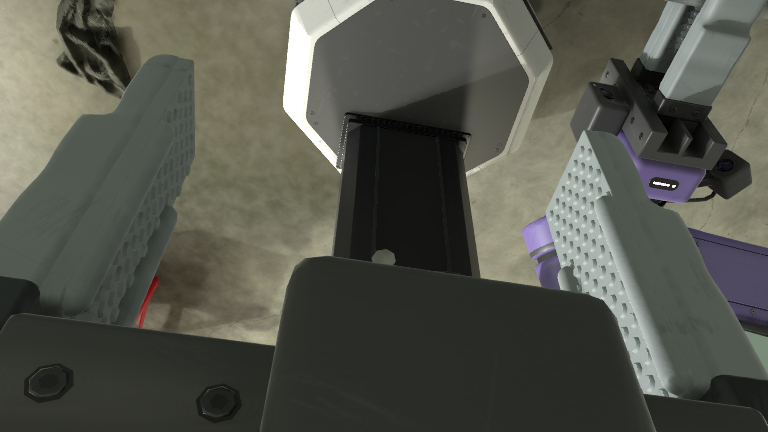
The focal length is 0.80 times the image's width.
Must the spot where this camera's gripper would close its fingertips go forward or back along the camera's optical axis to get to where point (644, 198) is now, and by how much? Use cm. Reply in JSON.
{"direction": "back", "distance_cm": 2.4}

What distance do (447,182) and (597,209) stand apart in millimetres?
947

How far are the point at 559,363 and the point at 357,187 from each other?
3.179 ft

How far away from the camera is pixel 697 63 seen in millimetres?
353

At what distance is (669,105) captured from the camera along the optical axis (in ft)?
1.210

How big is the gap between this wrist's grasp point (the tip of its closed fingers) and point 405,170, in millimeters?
924

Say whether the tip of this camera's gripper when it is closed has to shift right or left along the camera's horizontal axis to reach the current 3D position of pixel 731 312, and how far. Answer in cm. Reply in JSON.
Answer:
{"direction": "right", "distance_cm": 6.2}

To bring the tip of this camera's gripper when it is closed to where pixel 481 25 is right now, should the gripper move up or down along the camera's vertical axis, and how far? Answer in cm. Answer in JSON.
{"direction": "up", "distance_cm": 30.8}

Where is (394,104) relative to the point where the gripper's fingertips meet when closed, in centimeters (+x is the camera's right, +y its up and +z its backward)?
(1.9, 19.1, -100.1)

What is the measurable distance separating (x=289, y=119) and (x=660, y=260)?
140.4 centimetres

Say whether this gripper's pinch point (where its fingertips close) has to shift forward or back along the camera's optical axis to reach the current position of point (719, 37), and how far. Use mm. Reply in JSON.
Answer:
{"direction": "forward", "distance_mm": 185}

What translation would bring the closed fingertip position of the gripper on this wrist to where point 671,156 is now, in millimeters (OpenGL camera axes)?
(172, 17, -212)

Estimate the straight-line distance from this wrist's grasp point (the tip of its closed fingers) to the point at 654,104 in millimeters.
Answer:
279

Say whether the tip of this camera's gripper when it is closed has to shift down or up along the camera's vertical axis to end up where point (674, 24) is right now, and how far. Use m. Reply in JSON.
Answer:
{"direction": "up", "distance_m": 0.098}

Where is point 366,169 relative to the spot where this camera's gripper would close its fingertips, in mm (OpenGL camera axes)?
(-30, 61, -903)

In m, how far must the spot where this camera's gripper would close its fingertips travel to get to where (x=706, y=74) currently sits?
0.280

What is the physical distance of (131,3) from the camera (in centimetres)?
129.7

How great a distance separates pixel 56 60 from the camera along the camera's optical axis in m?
1.373

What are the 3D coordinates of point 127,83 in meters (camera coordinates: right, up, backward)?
(-0.584, 0.302, -1.404)

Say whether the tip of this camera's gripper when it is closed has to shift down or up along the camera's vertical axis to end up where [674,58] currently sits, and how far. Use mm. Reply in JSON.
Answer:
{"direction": "up", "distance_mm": 75}
